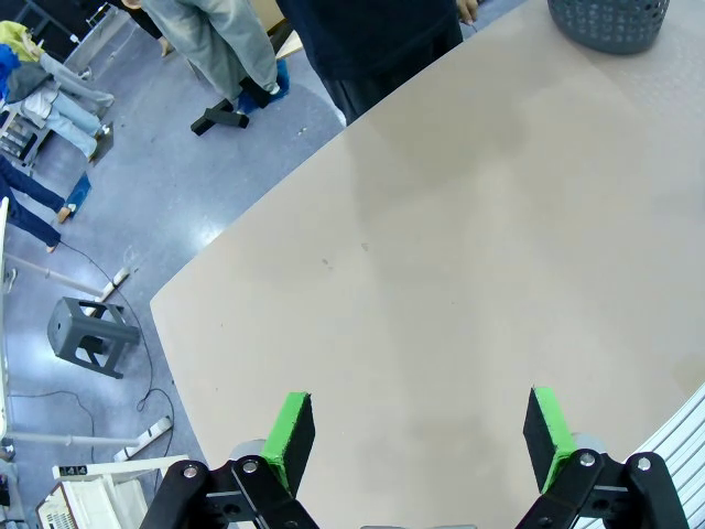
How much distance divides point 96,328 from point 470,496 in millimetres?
1882

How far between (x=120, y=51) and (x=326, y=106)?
3262 mm

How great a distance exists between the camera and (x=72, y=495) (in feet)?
3.304

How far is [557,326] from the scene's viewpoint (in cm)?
39.5

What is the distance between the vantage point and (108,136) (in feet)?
8.915

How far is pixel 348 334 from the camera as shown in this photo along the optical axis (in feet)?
1.610

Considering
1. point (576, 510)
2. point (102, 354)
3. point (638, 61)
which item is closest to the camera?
point (576, 510)

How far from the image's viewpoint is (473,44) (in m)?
0.547

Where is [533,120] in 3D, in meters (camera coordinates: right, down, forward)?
(0.245, -0.200, 0.472)

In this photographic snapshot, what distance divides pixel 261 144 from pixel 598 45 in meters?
1.706

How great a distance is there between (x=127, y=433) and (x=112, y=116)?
2.574 m

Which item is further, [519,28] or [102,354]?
[102,354]

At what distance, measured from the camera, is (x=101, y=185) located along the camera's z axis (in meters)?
2.502

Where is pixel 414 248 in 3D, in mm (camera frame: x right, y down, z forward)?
(79, -26, 490)

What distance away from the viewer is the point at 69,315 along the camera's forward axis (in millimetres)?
1562

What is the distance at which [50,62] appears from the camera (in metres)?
2.132

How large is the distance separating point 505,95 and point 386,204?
23.6 cm

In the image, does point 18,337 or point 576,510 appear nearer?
point 576,510

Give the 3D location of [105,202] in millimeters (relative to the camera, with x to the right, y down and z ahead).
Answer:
(-1728, -474, 2408)

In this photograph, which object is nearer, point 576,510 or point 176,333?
point 576,510

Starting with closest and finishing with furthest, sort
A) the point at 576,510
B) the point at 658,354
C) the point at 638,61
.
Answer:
the point at 576,510
the point at 658,354
the point at 638,61

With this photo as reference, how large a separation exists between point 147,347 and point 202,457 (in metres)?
0.652

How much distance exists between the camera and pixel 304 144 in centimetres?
179.3
